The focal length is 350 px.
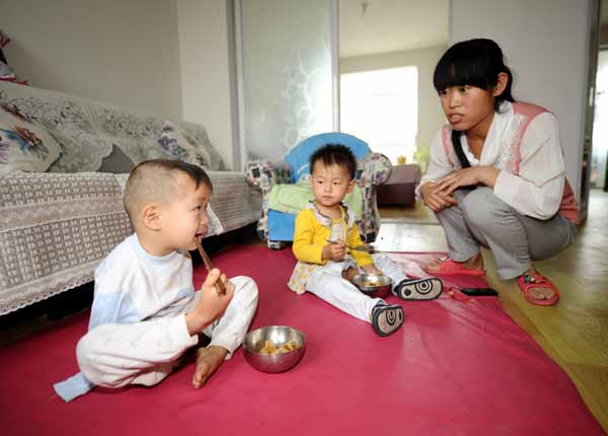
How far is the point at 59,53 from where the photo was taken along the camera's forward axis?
208 centimetres

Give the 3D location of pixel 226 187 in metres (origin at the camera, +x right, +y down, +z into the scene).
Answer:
(-0.47, -0.19, 2.10)

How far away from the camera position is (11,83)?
1556 mm

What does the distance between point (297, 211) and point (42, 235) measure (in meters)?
1.29

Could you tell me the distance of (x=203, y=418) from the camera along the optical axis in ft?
2.28

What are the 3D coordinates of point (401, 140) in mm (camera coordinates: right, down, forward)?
(1845, -1463, 6598)

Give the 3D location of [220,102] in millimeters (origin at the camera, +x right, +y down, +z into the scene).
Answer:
(-793, -1091, 3318)

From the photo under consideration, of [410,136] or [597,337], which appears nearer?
[597,337]

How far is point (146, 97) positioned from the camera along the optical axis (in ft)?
9.34

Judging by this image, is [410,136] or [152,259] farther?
[410,136]

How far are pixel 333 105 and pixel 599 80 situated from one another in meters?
5.24

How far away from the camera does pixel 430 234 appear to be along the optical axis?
269 cm

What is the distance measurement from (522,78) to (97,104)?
3.11m

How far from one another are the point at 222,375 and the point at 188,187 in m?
0.46

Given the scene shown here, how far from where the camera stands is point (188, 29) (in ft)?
10.8

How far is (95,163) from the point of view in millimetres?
1705

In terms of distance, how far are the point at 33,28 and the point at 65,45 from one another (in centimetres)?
20

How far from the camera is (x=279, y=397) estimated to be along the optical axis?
755 millimetres

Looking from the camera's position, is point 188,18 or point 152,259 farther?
point 188,18

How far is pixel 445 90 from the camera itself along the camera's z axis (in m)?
1.29

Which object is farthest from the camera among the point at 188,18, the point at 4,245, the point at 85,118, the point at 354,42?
the point at 354,42

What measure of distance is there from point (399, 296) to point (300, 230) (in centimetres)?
44

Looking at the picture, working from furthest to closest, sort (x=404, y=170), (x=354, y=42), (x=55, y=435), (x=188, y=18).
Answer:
(x=354, y=42)
(x=404, y=170)
(x=188, y=18)
(x=55, y=435)
